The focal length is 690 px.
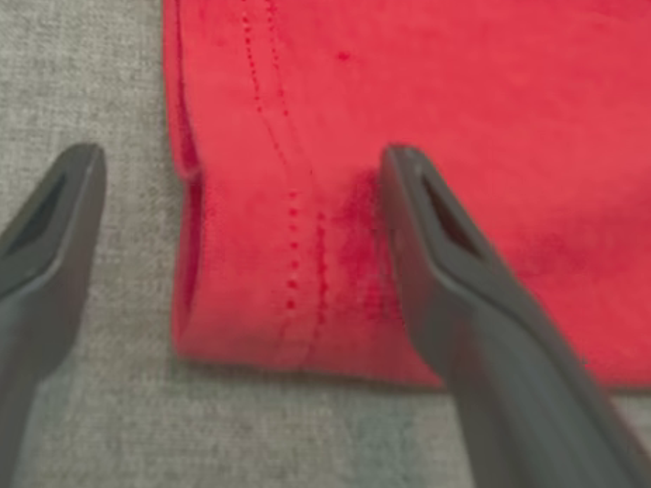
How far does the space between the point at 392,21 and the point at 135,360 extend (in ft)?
0.27

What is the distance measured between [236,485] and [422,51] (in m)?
0.09

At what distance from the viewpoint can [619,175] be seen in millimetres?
133

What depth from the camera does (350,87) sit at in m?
0.13

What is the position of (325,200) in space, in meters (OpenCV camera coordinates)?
(0.000, -0.007, 0.108)

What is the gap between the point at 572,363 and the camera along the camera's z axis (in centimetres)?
7.7

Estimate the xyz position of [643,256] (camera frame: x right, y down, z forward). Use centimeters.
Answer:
(5.6, 0.1, 13.1)

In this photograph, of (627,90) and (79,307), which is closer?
(79,307)

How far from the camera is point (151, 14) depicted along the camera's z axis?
12.8 cm

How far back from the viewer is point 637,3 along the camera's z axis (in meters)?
0.16

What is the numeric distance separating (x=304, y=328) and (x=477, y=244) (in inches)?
1.11

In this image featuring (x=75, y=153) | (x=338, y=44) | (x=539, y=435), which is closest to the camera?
(x=539, y=435)

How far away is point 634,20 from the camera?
154mm

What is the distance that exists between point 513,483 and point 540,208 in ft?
0.20

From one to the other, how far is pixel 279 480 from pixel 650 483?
0.171ft

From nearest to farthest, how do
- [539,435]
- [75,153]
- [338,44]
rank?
[539,435] < [75,153] < [338,44]

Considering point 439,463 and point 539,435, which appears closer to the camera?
point 539,435

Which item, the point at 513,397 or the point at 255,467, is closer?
the point at 513,397

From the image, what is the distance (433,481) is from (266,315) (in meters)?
0.04

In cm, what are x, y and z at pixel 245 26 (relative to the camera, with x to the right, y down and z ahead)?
(-1.5, -4.2, 12.6)

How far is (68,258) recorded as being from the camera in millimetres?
81

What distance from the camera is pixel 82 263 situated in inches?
3.36

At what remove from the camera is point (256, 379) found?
0.354 ft
